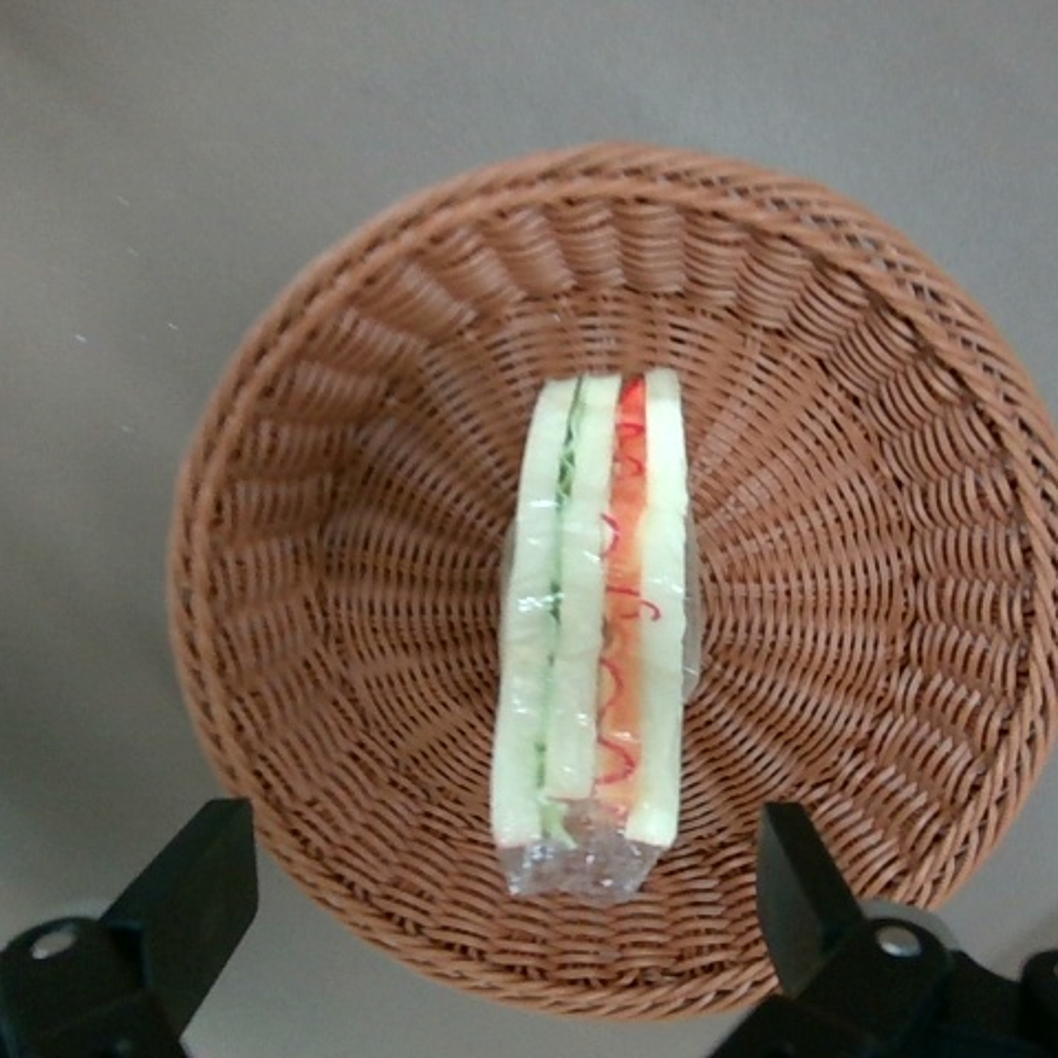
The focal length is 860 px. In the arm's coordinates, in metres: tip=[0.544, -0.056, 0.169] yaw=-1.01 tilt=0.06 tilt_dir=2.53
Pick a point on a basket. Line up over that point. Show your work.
Basket: pixel (880, 463)
Going straight down, the gripper lands at: (539, 706)
Gap right in the image ≈ 0.113 m
Gap up in the image ≈ 0.051 m
Image right, in the arm's axes = (cos(yaw), sin(yaw)) = (cos(-1.01), sin(-1.01)) = (0.532, -0.847)
Image up, in the arm's axes = (-sin(yaw), cos(yaw)) = (0.847, 0.532)
Move = gap right × image right + gap up × image up = 0.113 × (0.532, -0.847) + 0.051 × (0.847, 0.532) = (0.103, -0.069) m
New position = tip + move = (0.544, -0.056) + (0.103, -0.069) = (0.647, -0.125) m
Distance to move = √(0.103² + (-0.069)²) = 0.124 m
Lined up already (within 0.02 m)? 0.124 ≥ 0.02, so no
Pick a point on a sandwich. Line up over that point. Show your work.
Sandwich: pixel (594, 622)
Going straight down, the gripper lands at: (539, 706)
Gap right in the image ≈ 0.013 m
Gap up in the image ≈ 0.018 m
Image right, in the arm's axes = (cos(yaw), sin(yaw)) = (cos(-1.01), sin(-1.01)) = (0.532, -0.847)
Image up, in the arm's axes = (-sin(yaw), cos(yaw)) = (0.847, 0.532)
Move = gap right × image right + gap up × image up = 0.013 × (0.532, -0.847) + 0.018 × (0.847, 0.532) = (0.022, -0.001) m
New position = tip + move = (0.544, -0.056) + (0.022, -0.001) = (0.566, -0.057) m
Distance to move = √(0.022² + (-0.001)²) = 0.022 m
Lined up already (within 0.02 m)? 0.022 ≥ 0.02, so no
